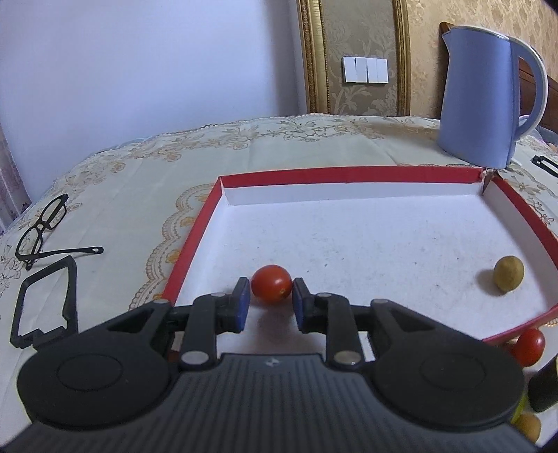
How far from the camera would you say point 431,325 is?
0.225 feet

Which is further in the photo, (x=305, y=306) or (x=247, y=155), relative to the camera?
(x=247, y=155)

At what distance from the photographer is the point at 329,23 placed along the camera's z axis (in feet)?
2.05

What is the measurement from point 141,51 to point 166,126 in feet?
0.95

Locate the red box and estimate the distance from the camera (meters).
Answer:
(195, 240), 0.191 meters

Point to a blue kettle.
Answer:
(488, 97)

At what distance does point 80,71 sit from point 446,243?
3.485ft

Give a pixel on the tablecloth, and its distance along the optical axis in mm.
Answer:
[140, 181], 366 mm

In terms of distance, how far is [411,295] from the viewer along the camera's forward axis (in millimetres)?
158

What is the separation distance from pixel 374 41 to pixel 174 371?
3.157 ft

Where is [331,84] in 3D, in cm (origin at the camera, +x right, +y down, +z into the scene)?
(19.3, -43.7, 74.2)

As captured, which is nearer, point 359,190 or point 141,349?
point 141,349

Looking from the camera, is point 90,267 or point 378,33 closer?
point 90,267

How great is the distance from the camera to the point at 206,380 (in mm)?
51

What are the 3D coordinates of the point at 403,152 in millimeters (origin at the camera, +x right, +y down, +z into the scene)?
(206, -106, 360)

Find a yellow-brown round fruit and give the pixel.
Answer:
(508,277)

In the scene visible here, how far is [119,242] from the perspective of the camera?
246 millimetres

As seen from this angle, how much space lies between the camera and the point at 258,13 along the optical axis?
0.65m

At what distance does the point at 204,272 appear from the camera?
7.69 inches

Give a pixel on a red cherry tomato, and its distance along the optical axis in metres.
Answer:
[271, 284], 0.146 metres

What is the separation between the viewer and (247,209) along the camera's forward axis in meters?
0.26

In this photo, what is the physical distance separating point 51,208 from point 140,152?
0.23 m
